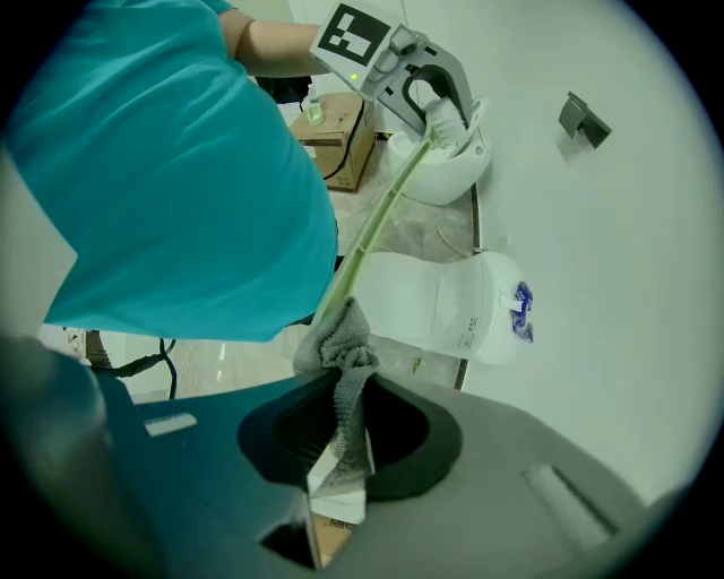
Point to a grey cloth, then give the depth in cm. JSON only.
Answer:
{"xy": [337, 339], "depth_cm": 11.3}

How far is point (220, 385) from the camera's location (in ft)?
3.671

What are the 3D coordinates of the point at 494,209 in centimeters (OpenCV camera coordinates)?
(83.3, -46.7, 83.9)

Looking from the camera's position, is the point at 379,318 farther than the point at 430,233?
No

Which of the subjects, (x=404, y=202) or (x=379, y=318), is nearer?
(x=379, y=318)

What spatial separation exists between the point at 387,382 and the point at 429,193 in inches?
54.41

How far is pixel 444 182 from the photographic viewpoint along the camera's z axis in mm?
1009

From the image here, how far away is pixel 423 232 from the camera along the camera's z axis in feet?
3.838

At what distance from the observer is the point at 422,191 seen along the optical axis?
1.136 meters

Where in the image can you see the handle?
(378, 215)

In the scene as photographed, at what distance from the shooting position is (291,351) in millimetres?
1099

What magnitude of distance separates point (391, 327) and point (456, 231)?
934 millimetres

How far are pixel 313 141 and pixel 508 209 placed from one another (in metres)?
1.221

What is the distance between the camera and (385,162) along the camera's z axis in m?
1.285

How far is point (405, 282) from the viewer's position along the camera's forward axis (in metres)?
0.712

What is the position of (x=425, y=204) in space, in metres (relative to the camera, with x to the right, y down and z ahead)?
(0.518, -0.634, 1.206)

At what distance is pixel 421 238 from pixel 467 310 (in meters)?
0.766

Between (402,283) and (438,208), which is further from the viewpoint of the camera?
(438,208)

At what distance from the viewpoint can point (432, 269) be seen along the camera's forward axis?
2.336ft
